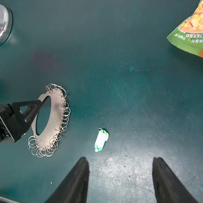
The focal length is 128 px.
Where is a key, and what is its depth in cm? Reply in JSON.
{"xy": [100, 140], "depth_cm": 31.3}
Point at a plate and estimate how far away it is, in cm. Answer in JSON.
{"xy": [56, 115], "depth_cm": 36.9}
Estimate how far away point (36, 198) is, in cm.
36.4
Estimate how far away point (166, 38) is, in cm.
28.9
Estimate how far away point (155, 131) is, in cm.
27.3
